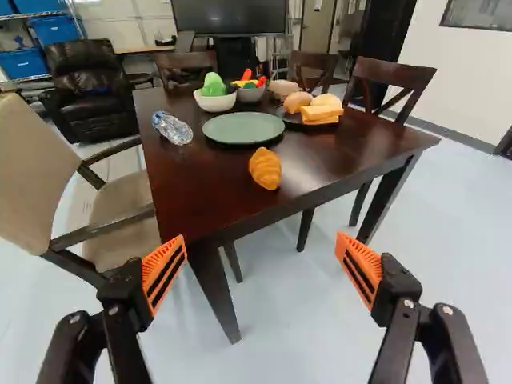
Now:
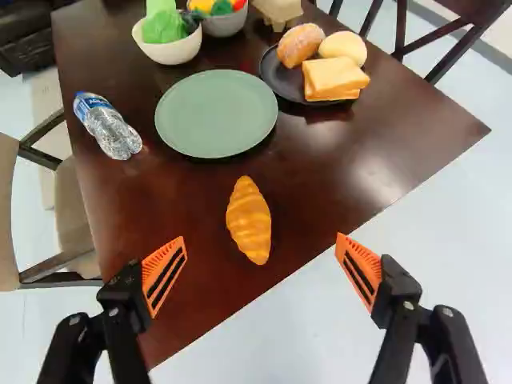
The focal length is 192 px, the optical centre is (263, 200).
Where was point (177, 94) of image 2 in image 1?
[217, 120]
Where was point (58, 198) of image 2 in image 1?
[97, 203]
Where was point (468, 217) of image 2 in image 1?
[474, 257]
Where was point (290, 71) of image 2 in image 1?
[292, 115]
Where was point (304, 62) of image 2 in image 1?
[300, 107]
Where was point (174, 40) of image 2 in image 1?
[218, 95]
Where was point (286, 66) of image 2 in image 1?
[289, 112]
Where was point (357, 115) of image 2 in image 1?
[339, 131]
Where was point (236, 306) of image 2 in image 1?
[255, 211]
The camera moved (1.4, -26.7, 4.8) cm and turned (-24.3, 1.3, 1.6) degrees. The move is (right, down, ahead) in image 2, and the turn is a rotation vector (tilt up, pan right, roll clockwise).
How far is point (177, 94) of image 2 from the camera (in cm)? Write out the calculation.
Same point in image 1: (217, 120)
Lens distortion: small
Corrected for the turn = (217, 120) rotated by (24.3, -1.3, -1.6) degrees = (191, -4)
Shift in y = -4 - 94 = -98 px
Pixels from centre = -4 - 200 = -204 px
Depth = (focal length * move down - pixels from centre * move ahead) / shift = (192 * (-26.7) - (-204) * 4.8) / (-98) = (-5126.4 - (-979.2)) / (-98) = -4147.2 / (-98) = 42.3 cm
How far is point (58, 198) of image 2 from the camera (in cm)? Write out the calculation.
Same point in image 1: (97, 203)
Lens distortion: small
Corrected for the turn = (97, 203) rotated by (24.3, -1.3, -1.6) degrees = (74, 122)
Shift in y = 122 - 198 = -76 px
Pixels from centre = 122 - 200 = -78 px
Depth = (focal length * move down - pixels from centre * move ahead) / shift = (192 * (-26.7) - (-78) * 4.8) / (-76) = (-5126.4 - (-374.4)) / (-76) = -4752 / (-76) = 62.5 cm
